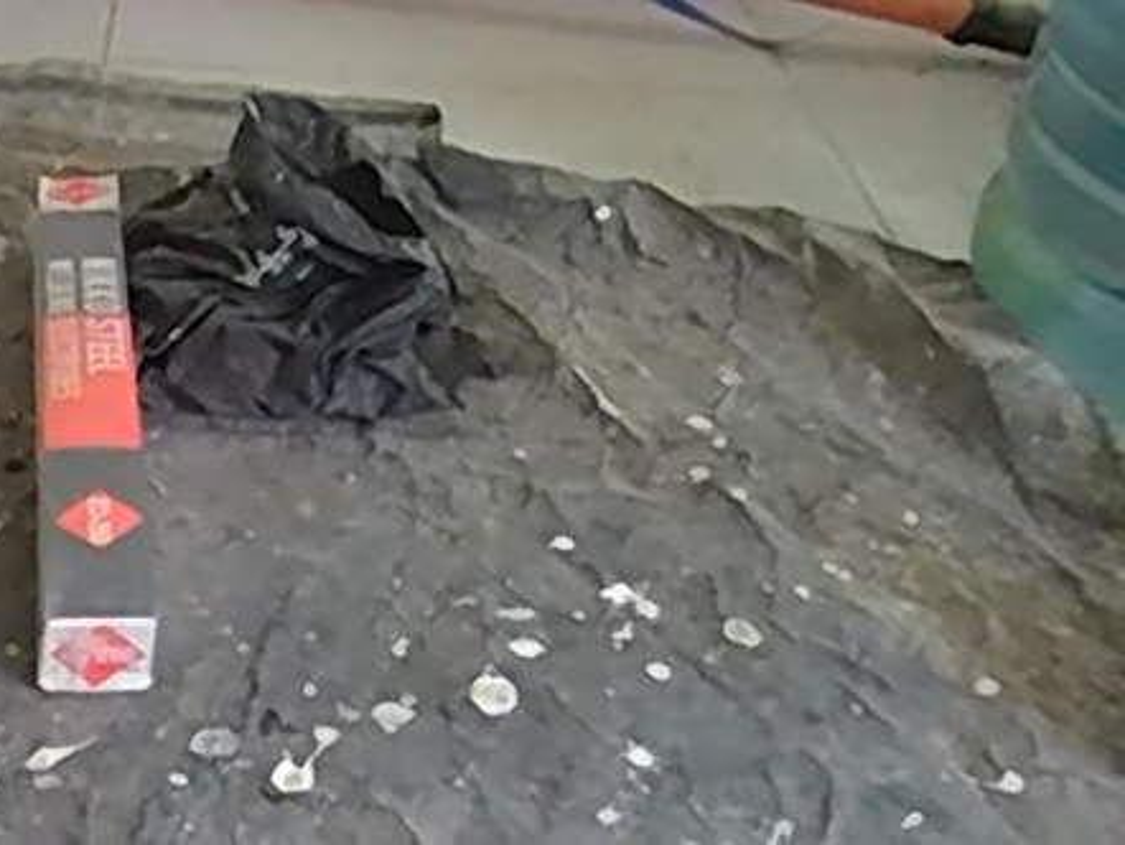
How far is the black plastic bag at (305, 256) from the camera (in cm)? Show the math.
Endpoints: (125, 271), (452, 273)
Physical span ≈ 16.3 cm
Span in pixels = sqrt((452 - 125)^2 + (273 - 271)^2) = 327 px
Focal length ≈ 1560 px
Depth = focal length * physical span / span in pixels = 1560 * 16.3 / 327 = 77.8 cm
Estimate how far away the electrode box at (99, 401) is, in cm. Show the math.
Endpoints: (90, 175), (96, 693)
Physical span ≈ 24.2 cm
Span in pixels = sqrt((96 - 90)^2 + (693 - 175)^2) = 518 px
Depth = focal length * physical span / span in pixels = 1560 * 24.2 / 518 = 72.9 cm
